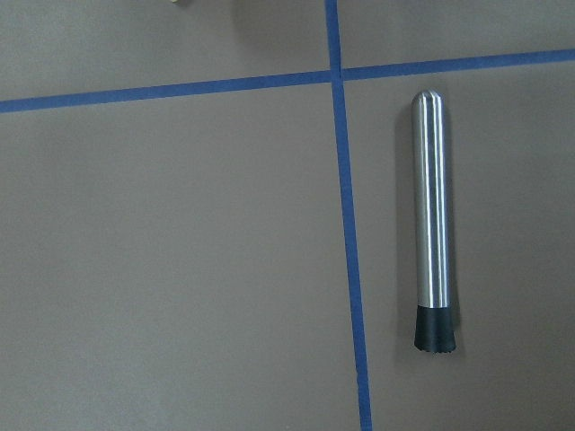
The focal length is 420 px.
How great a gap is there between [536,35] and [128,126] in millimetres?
349

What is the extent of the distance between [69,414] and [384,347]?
11.07 inches

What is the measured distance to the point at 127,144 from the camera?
0.352 m

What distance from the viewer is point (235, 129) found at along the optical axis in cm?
35.1

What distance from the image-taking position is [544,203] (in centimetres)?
35.3

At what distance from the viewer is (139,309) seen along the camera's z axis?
1.181 feet

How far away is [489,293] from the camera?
357mm

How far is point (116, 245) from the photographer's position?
1.171 feet

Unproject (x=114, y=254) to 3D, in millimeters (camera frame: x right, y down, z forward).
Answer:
(-148, 31, 357)

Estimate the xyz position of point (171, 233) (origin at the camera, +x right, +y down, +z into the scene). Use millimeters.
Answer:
(-99, 14, 356)

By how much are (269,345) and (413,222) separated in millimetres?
162

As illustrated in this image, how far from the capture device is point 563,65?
346 millimetres

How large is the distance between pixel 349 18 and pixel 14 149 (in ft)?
0.992

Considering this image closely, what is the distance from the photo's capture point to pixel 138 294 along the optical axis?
1.178 ft

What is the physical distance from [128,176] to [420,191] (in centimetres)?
24.4

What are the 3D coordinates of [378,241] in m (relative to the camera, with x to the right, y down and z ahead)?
(0.077, 0.020, 0.355)

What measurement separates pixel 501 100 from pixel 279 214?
20.8cm

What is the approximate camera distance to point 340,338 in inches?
14.17
